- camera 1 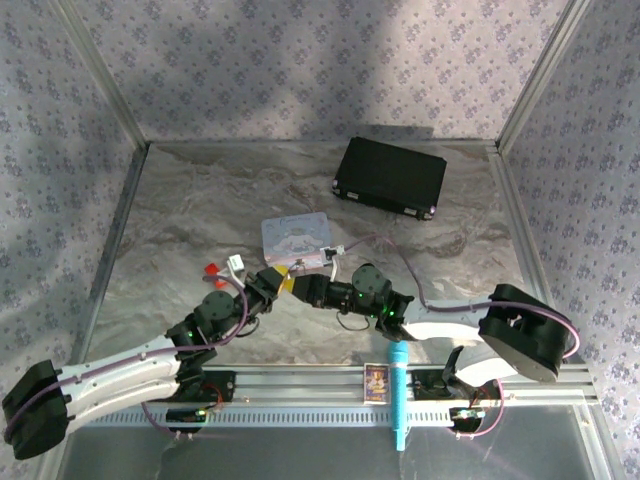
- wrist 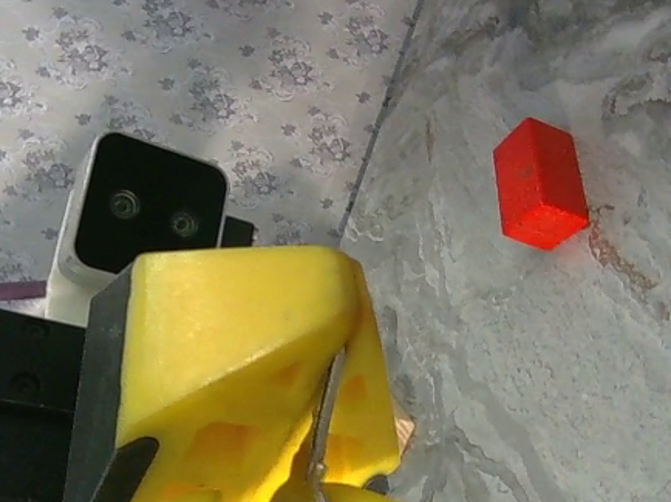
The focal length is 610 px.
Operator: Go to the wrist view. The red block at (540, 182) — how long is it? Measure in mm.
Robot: Approx. 70 mm.
